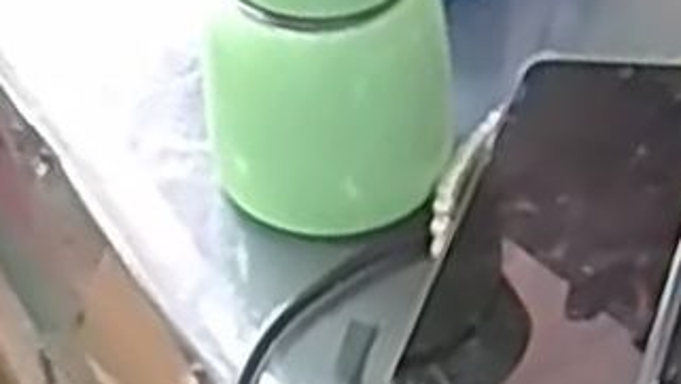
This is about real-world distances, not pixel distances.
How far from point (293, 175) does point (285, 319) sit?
0.055 metres

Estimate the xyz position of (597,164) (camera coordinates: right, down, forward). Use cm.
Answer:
(8.3, -0.9, 50.4)

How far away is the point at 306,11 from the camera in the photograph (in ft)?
1.579

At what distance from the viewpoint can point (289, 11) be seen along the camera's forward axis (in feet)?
1.576

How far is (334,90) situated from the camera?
1.684 feet

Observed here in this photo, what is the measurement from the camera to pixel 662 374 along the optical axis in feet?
1.469

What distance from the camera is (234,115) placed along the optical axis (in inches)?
20.21

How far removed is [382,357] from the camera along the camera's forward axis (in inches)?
19.04

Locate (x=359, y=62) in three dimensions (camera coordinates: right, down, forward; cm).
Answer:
(0.6, -4.2, 50.8)

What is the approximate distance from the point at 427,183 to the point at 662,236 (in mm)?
87

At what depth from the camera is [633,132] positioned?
0.510 metres

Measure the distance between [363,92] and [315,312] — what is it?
75 millimetres

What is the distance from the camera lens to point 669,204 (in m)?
0.485

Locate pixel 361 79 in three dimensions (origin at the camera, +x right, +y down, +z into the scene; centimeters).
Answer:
(0.7, -3.7, 51.1)

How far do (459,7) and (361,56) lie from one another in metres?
0.119

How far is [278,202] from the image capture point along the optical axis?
530 mm
